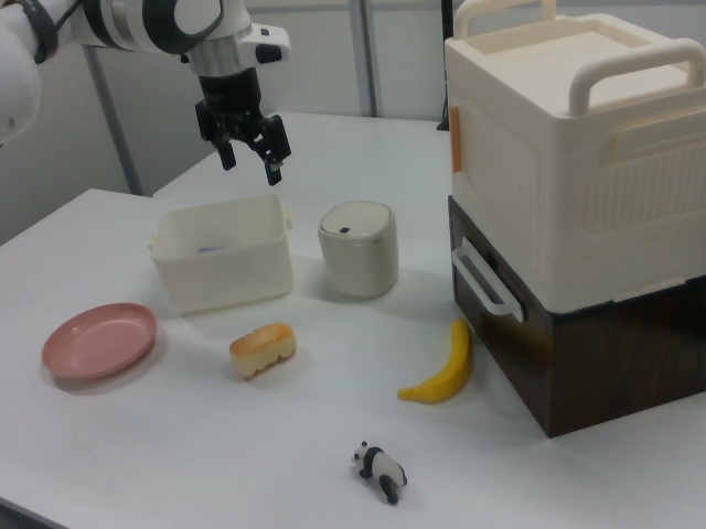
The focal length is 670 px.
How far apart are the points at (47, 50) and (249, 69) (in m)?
0.246
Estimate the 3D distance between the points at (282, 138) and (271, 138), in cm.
2.1
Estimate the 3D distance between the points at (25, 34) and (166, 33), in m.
0.140
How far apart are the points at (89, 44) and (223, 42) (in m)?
0.153
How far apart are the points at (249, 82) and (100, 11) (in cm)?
20.0
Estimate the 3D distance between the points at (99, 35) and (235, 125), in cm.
20.5
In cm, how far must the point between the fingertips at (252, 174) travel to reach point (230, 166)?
4.3
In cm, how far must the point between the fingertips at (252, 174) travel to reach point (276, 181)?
5.6
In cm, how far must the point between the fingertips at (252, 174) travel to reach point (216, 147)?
6.4
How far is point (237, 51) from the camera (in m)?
0.822
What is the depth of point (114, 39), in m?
0.749
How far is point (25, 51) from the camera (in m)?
0.585
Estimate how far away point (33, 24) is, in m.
0.699
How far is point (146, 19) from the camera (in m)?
0.703
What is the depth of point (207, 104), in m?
0.881
